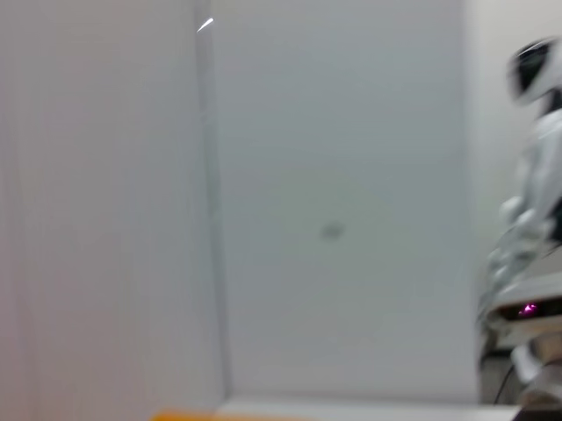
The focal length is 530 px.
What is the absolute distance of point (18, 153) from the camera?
0.483 metres

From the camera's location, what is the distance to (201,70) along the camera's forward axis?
0.790m

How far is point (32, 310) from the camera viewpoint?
49.2cm

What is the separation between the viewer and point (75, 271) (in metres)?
0.543

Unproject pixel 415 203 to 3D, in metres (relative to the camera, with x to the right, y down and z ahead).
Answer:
(0.204, -0.014, 0.780)

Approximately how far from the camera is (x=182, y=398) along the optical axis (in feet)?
2.372

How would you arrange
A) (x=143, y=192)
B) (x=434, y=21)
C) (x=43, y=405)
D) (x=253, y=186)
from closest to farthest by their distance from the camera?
(x=43, y=405)
(x=143, y=192)
(x=434, y=21)
(x=253, y=186)

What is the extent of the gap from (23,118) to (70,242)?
5.02 inches

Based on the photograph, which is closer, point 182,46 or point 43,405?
point 43,405

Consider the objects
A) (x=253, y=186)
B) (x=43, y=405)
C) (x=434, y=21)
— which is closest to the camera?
(x=43, y=405)

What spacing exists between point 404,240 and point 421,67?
0.248 meters

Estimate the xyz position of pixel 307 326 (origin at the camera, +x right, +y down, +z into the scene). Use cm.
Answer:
(5.2, 18.2, 85.3)

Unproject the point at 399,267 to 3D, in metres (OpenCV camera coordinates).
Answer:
(0.185, 0.081, 0.799)

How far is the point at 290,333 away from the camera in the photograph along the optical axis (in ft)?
2.836

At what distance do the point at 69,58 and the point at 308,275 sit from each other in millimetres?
470

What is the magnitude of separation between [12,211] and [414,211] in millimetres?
532

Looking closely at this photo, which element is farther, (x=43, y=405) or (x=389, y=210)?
(x=389, y=210)

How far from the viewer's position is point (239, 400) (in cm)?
85.8

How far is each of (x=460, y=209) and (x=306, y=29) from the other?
344 millimetres

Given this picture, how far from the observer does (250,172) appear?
84.6cm

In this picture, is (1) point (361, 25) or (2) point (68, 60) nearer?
(2) point (68, 60)

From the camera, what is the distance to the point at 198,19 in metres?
0.786

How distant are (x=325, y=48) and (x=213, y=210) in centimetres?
29.3
